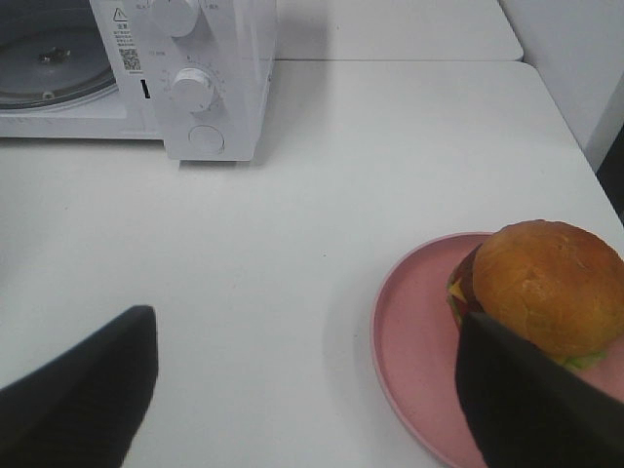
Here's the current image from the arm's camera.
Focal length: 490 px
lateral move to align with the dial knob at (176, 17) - Left by 0.103 m.
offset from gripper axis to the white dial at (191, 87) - Left by 0.102 m / up by 0.023 m.
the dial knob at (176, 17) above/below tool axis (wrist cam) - Up by 0.081 m.
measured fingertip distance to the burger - 0.224 m.
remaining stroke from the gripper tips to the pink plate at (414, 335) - 0.220 m.
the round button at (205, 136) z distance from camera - 0.503 m.
